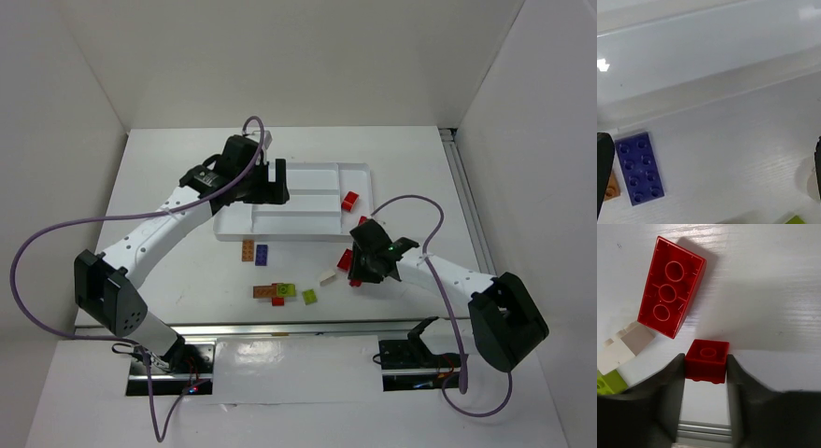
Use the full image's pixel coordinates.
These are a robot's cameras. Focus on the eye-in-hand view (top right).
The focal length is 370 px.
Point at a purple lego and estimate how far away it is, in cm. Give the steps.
Pixel: (639, 168)
Endpoints: (630, 137), (648, 201)
Apparent size = sqrt((648 - 630)^2 + (201 - 137)^2) = 66 px
True size ≈ 6.4 cm
Distance from the camera = focal length * true size / apparent size = 370 * 6.4 / 66 = 35.9 cm
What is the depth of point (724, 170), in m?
0.37
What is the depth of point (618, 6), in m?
0.32
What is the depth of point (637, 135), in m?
0.34
